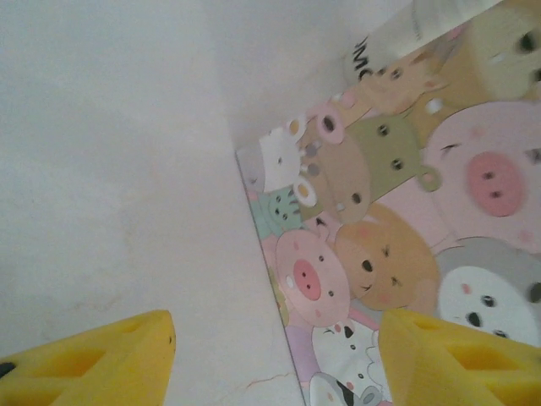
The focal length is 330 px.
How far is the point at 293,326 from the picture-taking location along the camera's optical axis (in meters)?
0.24

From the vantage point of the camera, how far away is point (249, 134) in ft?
0.85

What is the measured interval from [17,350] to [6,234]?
5.2 cm

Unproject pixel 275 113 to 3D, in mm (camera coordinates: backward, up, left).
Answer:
(-282, 75, -4)

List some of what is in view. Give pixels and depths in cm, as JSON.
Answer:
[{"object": "paper bag", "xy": [406, 212], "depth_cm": 16.4}, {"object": "white table", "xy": [111, 169], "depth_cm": 18.5}]

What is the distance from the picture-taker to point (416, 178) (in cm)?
15.7

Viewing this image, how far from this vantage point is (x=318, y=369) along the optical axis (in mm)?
229

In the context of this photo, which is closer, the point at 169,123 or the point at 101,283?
the point at 101,283

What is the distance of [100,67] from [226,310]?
16.7 centimetres

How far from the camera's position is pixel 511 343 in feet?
0.23

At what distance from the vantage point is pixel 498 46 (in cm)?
12.2

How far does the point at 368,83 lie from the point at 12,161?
17.4 cm

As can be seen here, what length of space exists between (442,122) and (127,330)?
0.14 m

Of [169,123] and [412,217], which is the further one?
[169,123]

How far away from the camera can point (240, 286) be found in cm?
22.7

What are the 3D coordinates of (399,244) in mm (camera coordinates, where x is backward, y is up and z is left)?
(-171, -22, -66)

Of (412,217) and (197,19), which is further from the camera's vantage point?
(197,19)

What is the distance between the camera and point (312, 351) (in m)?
0.23
